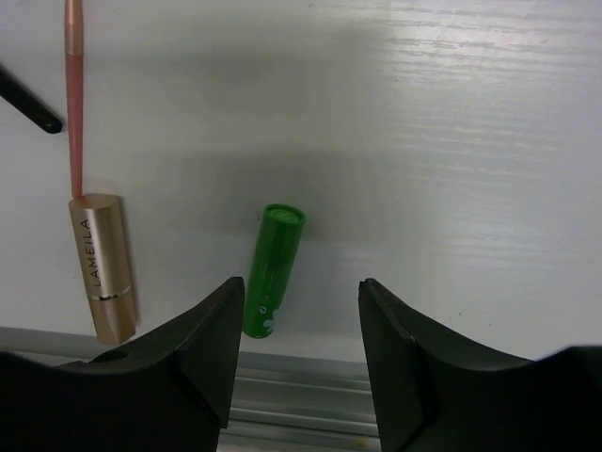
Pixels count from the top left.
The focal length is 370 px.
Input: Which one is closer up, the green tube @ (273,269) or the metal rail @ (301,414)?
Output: green tube
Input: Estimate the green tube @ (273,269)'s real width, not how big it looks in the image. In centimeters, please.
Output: 1.9
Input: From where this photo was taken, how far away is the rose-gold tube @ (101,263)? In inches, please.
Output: 7.0
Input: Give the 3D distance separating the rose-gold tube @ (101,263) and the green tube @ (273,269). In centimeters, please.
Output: 8.5
